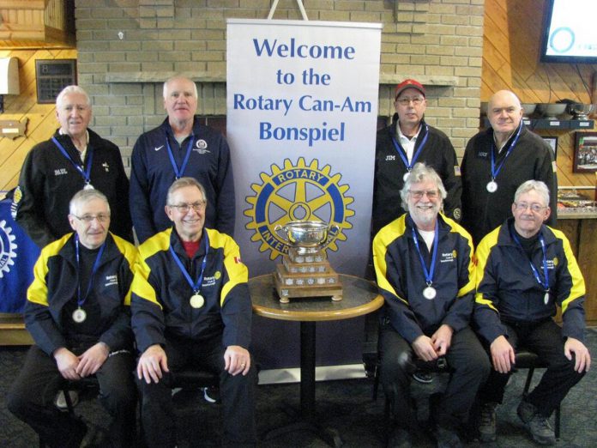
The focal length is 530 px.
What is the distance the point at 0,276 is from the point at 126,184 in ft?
4.15

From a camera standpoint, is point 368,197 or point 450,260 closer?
point 450,260

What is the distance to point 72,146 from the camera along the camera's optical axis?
2.72 meters

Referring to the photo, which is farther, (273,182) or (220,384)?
(273,182)

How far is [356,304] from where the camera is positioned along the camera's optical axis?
2.45 metres

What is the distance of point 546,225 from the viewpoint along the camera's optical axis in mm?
2855

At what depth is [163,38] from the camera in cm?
366

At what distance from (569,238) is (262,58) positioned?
271 centimetres

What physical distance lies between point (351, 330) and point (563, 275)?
1219 millimetres

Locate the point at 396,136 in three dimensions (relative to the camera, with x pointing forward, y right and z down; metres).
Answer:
(3.04, 0.56, -0.50)

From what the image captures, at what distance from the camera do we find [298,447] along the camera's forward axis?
100 inches

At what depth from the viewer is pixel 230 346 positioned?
229cm

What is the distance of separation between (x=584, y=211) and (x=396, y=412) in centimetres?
250

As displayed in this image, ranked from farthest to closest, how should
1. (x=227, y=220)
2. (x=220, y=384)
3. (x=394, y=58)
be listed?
(x=394, y=58) → (x=227, y=220) → (x=220, y=384)

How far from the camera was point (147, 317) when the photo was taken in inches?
90.6

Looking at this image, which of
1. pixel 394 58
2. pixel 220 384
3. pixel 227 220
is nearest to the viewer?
pixel 220 384

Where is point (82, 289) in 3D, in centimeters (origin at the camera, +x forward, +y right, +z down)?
(237, -95, 29)

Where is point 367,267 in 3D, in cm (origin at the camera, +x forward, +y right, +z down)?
(319, 41, 26)

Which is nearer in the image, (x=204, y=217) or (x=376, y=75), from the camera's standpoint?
(x=204, y=217)

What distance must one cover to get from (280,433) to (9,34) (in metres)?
3.06

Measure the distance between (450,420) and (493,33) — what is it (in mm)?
3253

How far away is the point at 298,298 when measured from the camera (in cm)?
248

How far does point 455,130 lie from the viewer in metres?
3.93
